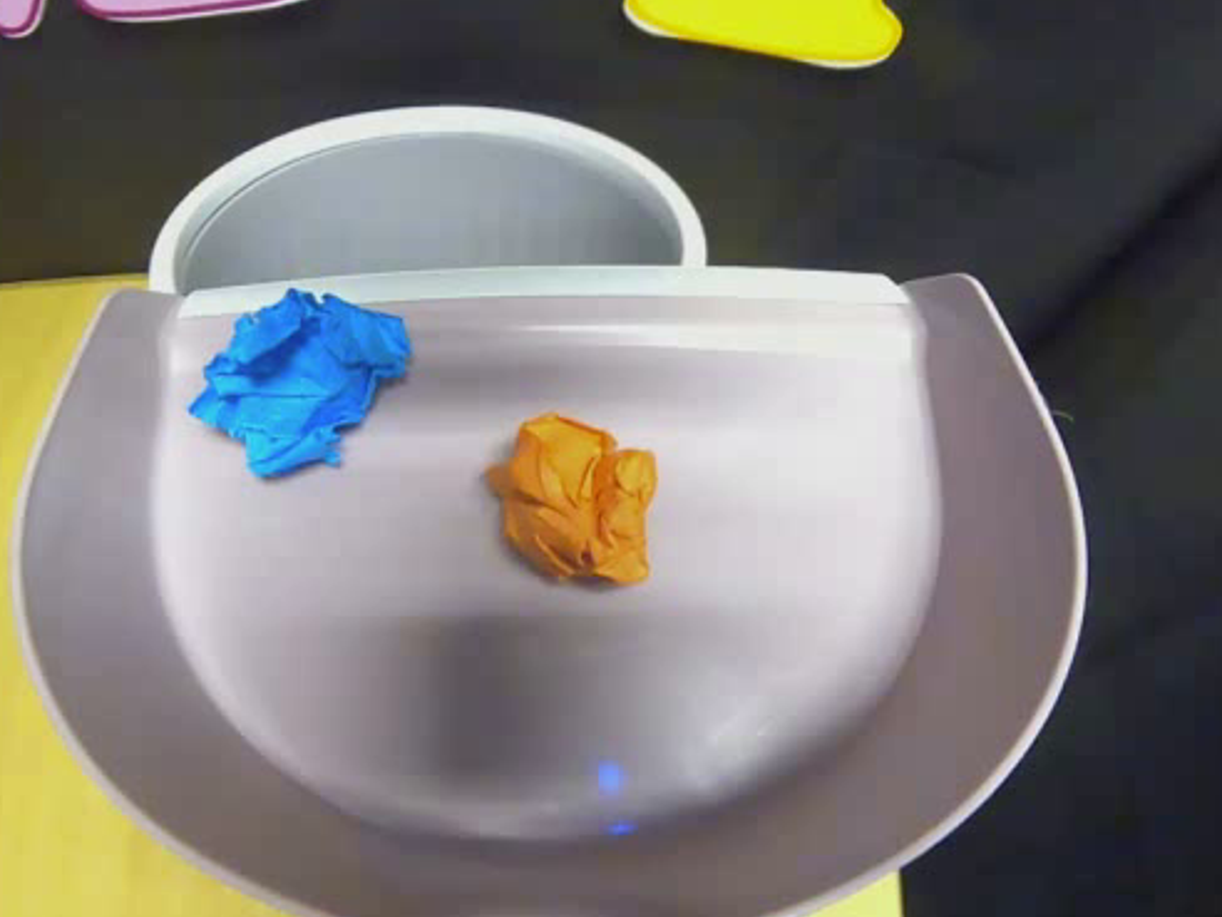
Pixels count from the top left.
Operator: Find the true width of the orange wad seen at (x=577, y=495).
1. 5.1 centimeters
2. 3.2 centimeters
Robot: 2
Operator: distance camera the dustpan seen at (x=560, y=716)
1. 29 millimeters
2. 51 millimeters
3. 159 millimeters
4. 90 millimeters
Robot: 3
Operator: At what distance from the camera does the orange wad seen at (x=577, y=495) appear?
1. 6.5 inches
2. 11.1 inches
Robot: 1
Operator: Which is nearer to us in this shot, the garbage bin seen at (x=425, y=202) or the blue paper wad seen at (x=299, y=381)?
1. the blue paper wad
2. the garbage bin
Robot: 1
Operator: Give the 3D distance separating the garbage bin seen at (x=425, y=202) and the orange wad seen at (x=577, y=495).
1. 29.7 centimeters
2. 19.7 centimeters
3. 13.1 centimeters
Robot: 1
